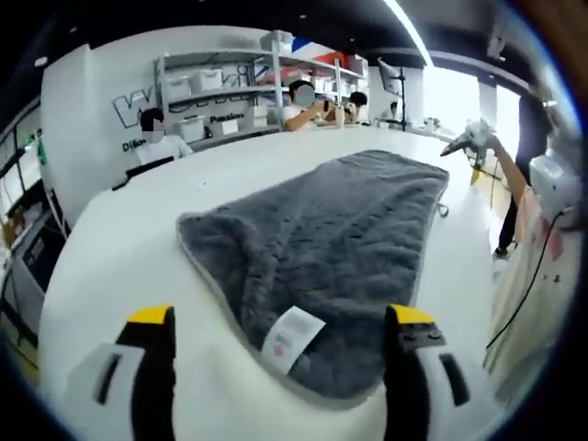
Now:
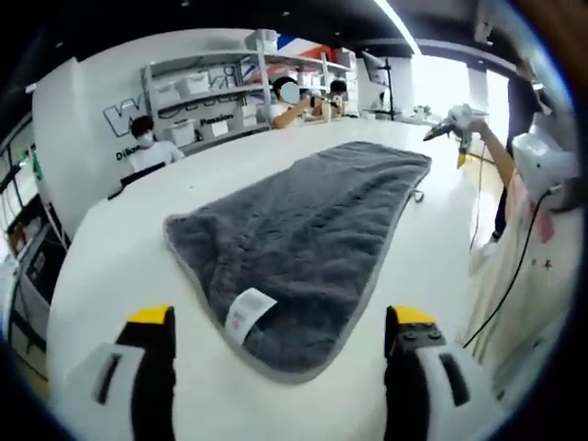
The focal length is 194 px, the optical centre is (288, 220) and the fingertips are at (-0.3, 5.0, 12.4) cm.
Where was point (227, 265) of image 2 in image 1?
[260, 278]
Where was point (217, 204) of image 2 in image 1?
[237, 204]
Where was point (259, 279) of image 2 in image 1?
[298, 295]
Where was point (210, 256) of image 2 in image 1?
[234, 264]
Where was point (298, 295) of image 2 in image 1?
[344, 314]
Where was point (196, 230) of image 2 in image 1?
[213, 231]
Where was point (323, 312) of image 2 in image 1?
[373, 333]
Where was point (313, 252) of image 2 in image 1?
[353, 265]
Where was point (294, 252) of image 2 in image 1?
[333, 264]
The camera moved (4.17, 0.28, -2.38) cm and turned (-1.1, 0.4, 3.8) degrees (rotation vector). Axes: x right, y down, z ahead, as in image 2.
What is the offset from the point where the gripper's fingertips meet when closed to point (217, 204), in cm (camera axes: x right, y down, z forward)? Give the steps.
Match in image 1: (237, 204)
Lens distortion: too large to triangulate
Depth by eye ≈ 34.3 cm
Right of the camera ≈ -13.2 cm
Down from the camera ≈ -3.0 cm
Offset = (right, down, depth) − fingertips = (-13.2, -3.0, 34.3) − (-0.3, 5.0, 12.4) = (-12.9, -8.0, 21.9) cm
Between the fingers? no
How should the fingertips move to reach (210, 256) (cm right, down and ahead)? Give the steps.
Match in image 1: (234, 264)
Lens distortion: too large to triangulate
Depth by eye ≈ 22.1 cm
Right of the camera ≈ -9.5 cm
Down from the camera ≈ 4.4 cm
Offset = (right, down, depth) − fingertips = (-9.5, 4.4, 22.1) − (-0.3, 5.0, 12.4) = (-9.2, -0.6, 9.7) cm
Between the fingers? no
